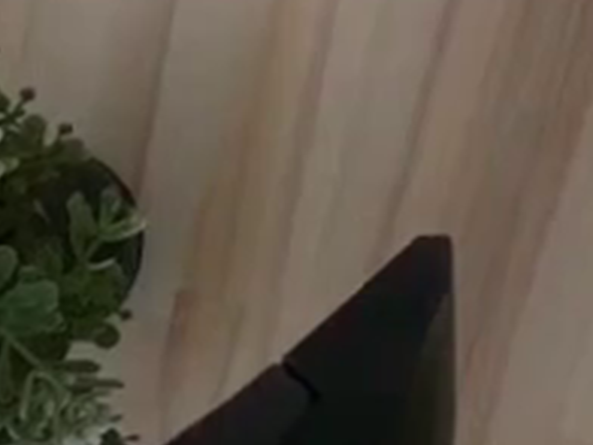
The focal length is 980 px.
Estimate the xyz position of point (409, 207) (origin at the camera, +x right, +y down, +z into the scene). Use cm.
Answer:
(3.8, -0.5, 32.0)

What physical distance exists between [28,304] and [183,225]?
0.15m

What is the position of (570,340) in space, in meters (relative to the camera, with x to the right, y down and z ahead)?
(0.087, 0.038, 0.306)

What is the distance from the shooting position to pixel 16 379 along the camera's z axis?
0.690 feet

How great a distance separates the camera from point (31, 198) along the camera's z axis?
0.727 feet

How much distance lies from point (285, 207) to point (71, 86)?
0.296 ft

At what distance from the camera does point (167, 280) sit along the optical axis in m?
0.36

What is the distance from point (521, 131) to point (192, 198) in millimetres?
117

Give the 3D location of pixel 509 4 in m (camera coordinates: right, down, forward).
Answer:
(0.067, -0.068, 0.297)

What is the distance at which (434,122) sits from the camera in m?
0.31

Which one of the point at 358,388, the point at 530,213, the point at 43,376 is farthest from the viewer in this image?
the point at 530,213

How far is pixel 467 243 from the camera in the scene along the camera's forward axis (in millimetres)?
314

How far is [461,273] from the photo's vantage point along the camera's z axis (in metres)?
0.32

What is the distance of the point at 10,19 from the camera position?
36.6 centimetres

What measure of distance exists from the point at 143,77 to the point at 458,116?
0.11 m

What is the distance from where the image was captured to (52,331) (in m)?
0.21

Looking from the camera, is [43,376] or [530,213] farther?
[530,213]

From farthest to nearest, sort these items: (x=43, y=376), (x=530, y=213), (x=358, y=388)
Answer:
(x=530, y=213)
(x=43, y=376)
(x=358, y=388)

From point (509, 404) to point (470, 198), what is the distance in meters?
0.07

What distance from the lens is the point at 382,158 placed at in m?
0.32

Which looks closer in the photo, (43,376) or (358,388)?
(358,388)

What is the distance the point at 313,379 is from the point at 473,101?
244 millimetres
